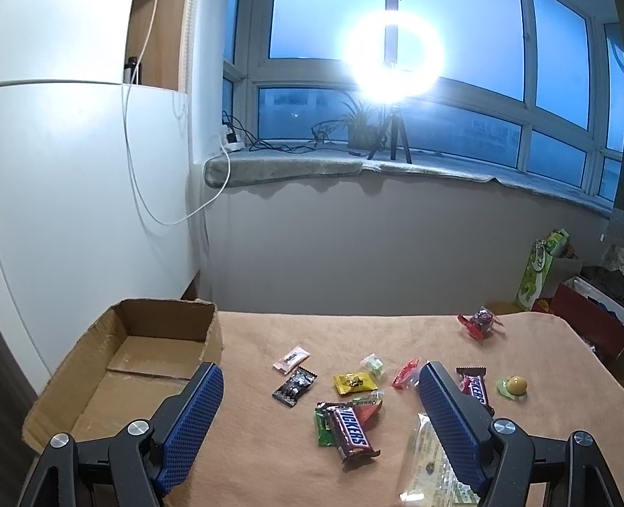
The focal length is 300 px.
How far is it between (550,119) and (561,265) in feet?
4.10

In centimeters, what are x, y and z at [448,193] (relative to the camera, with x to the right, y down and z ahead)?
(38.8, -17.8, 79.6)

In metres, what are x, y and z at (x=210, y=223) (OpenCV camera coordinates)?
(-0.289, -0.088, 0.832)

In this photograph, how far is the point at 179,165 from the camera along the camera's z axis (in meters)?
0.70

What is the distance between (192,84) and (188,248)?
459mm

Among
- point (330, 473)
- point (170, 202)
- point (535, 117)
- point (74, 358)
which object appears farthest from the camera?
point (535, 117)

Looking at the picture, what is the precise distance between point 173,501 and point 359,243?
767mm

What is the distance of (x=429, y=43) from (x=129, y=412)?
6.100 ft

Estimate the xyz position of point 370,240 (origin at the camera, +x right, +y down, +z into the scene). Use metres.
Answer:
(0.165, -0.038, 0.852)

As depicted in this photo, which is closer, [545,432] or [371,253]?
[545,432]

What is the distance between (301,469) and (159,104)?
695 mm

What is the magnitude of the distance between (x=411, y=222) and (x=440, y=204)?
10.1cm

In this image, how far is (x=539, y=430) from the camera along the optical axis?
0.23 meters

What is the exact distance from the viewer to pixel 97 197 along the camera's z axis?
382 mm

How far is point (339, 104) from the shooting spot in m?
1.38

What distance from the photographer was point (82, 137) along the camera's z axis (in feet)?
1.06

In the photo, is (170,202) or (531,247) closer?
(170,202)

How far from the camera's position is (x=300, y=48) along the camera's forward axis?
127.6 centimetres

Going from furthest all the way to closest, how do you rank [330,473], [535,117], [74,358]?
1. [535,117]
2. [74,358]
3. [330,473]

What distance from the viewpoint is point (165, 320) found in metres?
0.38

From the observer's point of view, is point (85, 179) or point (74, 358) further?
point (85, 179)

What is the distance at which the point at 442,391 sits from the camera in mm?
86

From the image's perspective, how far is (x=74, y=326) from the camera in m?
0.32
